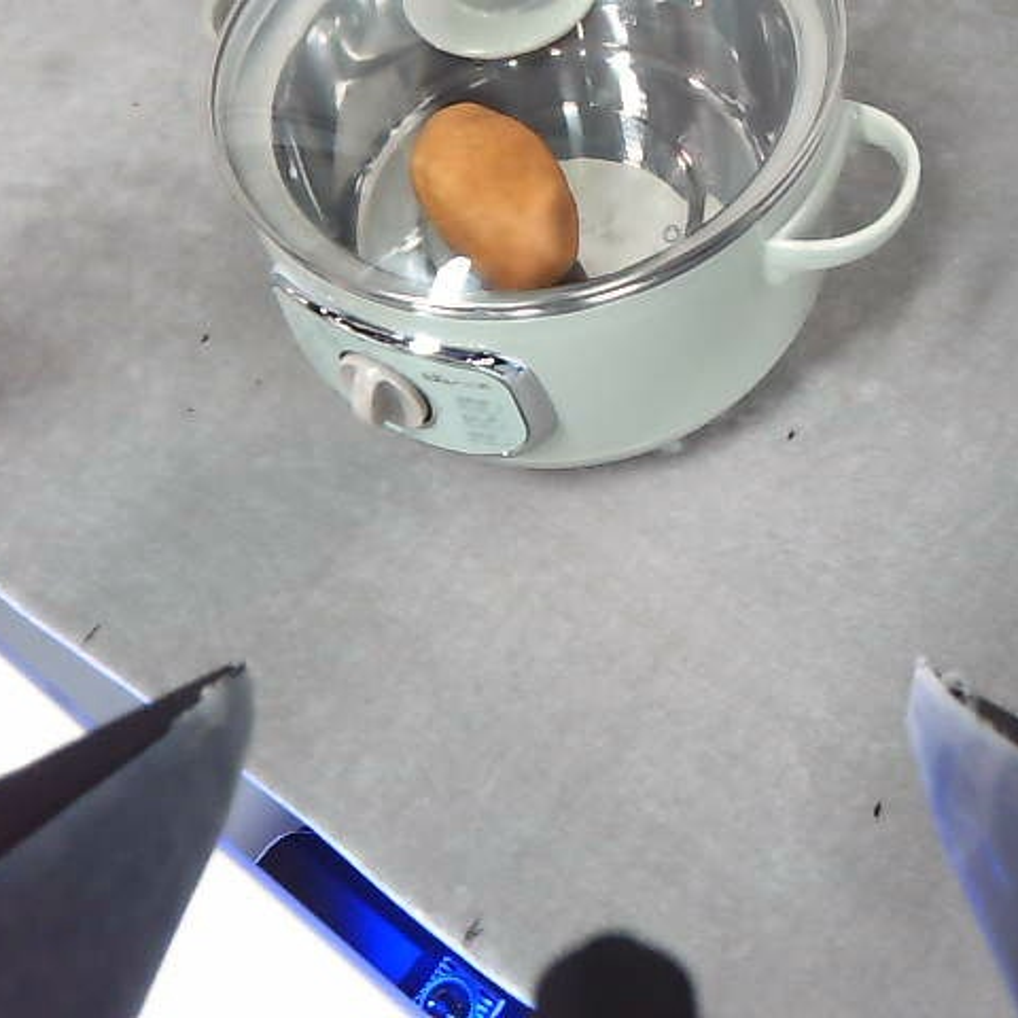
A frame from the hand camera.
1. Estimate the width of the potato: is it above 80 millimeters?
no
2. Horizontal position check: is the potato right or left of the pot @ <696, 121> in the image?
left
